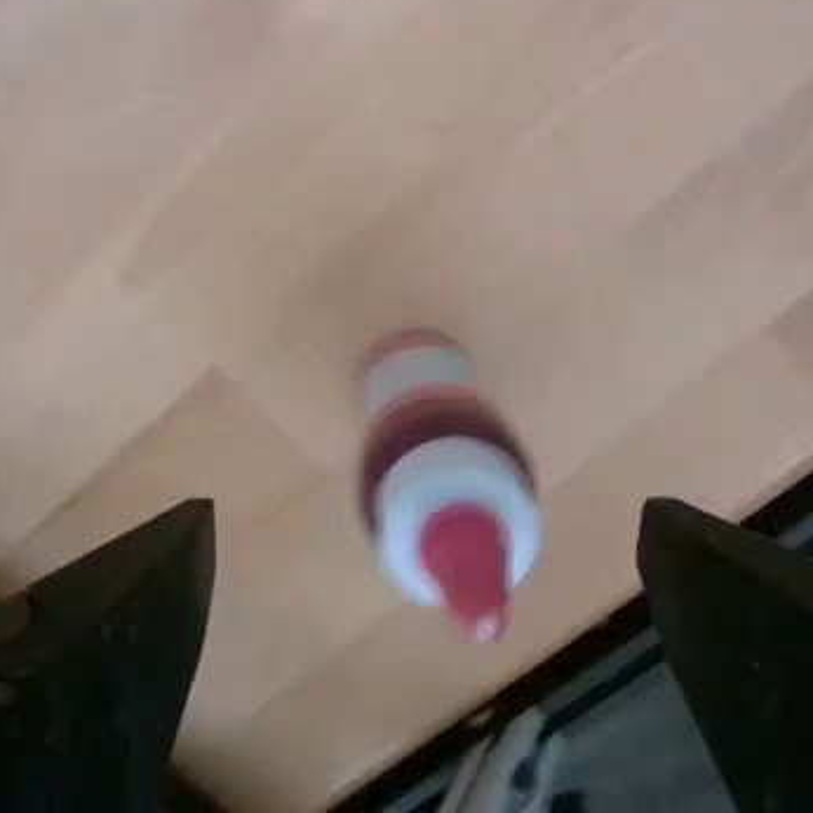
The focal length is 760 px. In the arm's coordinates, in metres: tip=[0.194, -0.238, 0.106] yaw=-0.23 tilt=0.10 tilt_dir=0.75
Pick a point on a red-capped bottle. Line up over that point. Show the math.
Red-capped bottle: at (442, 485)
Spot straight below the gripper: (346, 351)
Gap right in the picture: about 0.015 m
Gap up in the picture: about -0.011 m
Picture right, in the arm's axes = (cos(yaw), sin(yaw)) = (cos(-0.23), sin(-0.23)) = (0.974, -0.228)
Picture up, in the arm's axes = (-sin(yaw), cos(yaw)) = (0.228, 0.974)
Move = gap right * picture right + gap up * picture up = 0.015 * (0.974, -0.228) + (-0.011) * (0.228, 0.974) = (0.012, -0.014) m
New position = tip + move = (0.194, -0.238) + (0.012, -0.014) = (0.206, -0.252) m
Distance to move = sqrt(0.012^2 + (-0.014)^2) = 0.018 m
Already lined up (within 0.02 m)? 0.018 < 0.02, so yes
